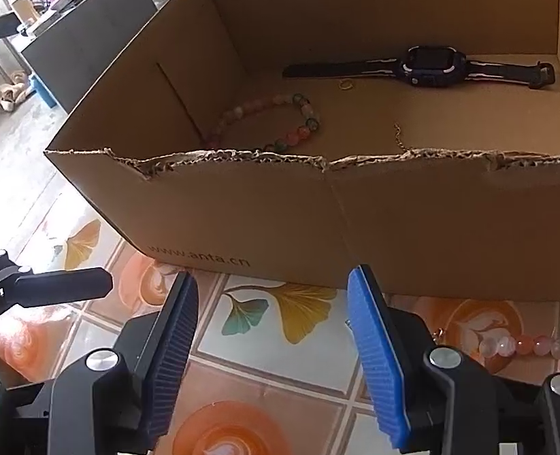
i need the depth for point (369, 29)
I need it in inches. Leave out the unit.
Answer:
12.3
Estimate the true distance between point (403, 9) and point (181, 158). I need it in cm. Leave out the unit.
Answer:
23.4
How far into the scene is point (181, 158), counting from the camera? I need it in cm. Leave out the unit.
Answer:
16.4
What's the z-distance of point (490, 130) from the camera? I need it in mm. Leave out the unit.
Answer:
252
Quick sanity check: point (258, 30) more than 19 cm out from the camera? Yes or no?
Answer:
yes
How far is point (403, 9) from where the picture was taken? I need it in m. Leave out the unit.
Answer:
0.288
